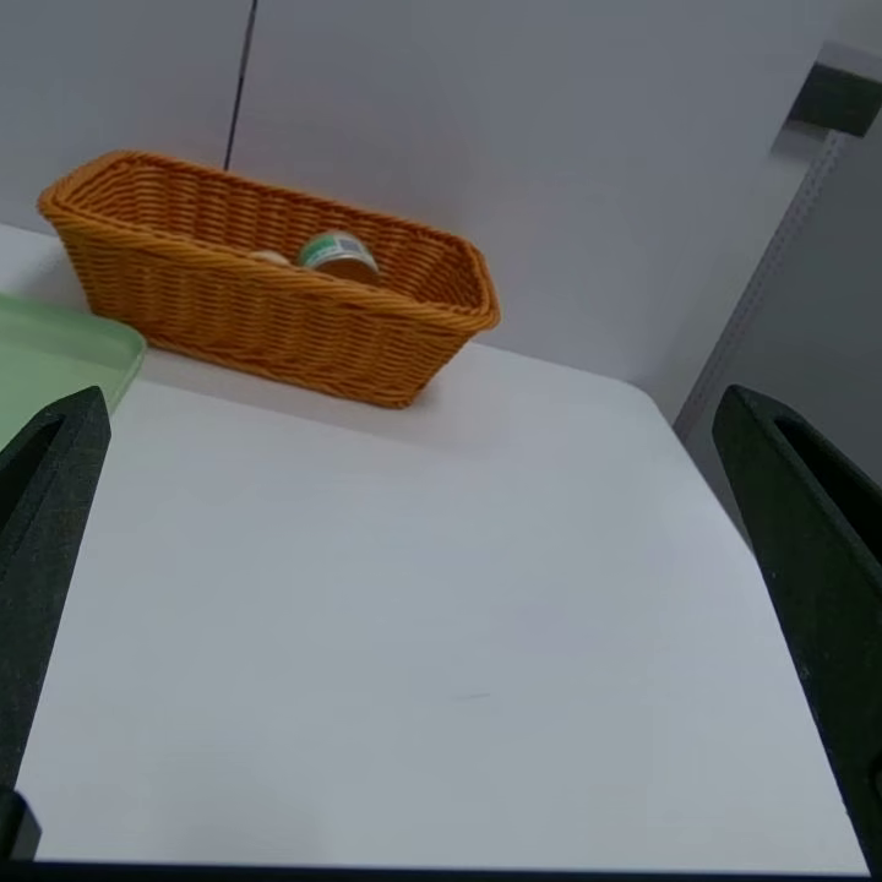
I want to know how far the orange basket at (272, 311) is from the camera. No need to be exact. approx. 49cm
